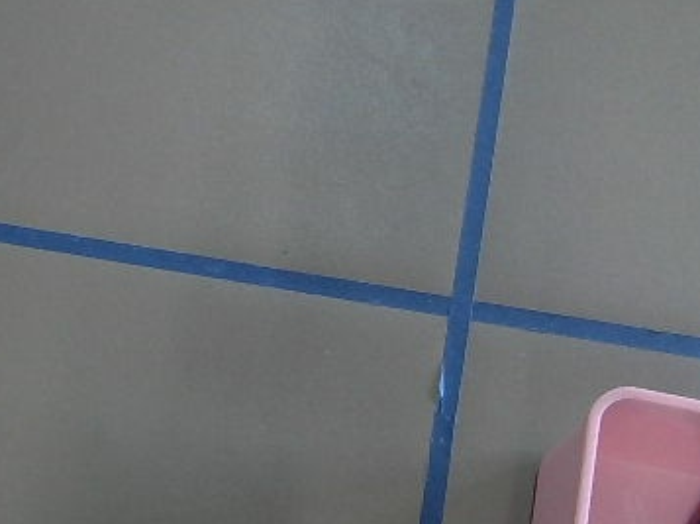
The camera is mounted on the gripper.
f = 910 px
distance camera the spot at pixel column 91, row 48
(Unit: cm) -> I'd estimate 47.6 cm.
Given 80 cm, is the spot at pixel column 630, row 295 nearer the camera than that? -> Yes
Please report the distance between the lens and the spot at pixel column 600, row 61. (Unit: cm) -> 48.5 cm.
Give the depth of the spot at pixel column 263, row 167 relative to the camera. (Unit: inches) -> Its depth is about 18.1 in.
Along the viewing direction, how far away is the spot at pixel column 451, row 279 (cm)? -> The spot at pixel column 451, row 279 sits about 44.6 cm away.
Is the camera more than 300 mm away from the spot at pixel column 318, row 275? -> Yes
